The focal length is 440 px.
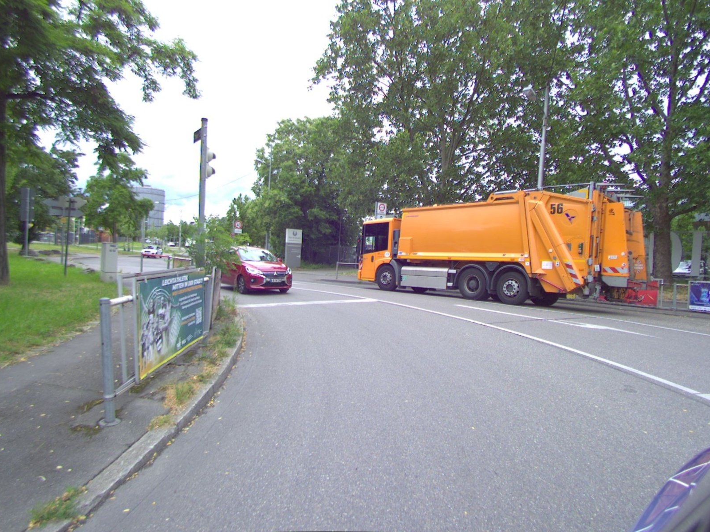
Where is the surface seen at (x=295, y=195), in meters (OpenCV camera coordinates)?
(-4.86, -5.47, 35.37)

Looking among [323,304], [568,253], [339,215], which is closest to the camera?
[323,304]

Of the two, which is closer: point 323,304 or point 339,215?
point 323,304

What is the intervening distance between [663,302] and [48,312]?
17381 mm

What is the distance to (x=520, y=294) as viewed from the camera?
13559 mm

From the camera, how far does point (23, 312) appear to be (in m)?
6.41

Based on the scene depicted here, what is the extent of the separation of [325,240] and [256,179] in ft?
28.1

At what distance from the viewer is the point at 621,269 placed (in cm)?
1193

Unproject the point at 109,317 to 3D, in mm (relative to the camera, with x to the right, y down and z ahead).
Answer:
(-1953, 393, 3406)

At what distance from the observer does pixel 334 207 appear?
3810 centimetres

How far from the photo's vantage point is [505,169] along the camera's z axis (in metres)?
28.5

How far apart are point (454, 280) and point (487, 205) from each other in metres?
2.62

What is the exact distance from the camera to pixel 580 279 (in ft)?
40.2

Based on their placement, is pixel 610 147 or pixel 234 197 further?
pixel 234 197

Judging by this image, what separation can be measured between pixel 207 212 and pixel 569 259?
9.88m

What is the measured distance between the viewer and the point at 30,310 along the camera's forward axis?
6540 millimetres

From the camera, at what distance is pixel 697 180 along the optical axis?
15.4 meters

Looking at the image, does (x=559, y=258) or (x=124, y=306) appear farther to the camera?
(x=559, y=258)

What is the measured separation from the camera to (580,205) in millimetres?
12518

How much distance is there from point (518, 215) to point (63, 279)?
13.1 meters

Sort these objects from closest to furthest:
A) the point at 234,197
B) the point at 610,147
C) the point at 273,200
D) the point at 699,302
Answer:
the point at 699,302 → the point at 610,147 → the point at 273,200 → the point at 234,197

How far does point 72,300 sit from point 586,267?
12.3 metres

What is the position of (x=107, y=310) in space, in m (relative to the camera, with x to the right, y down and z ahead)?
(-1.95, 0.34, 3.36)
